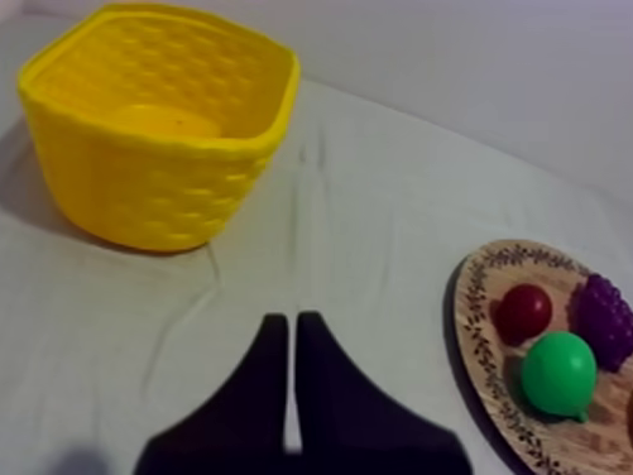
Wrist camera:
From the lens, the spot at (x=594, y=58) is about 66.3 centimetres away.
From the lens, the spot at (x=567, y=345) is about 35.4 centimetres away.
From the lens, the spot at (x=614, y=133) is about 74.3 centimetres away.
From the lens, the spot at (x=4, y=421) is about 23.1 centimetres away.
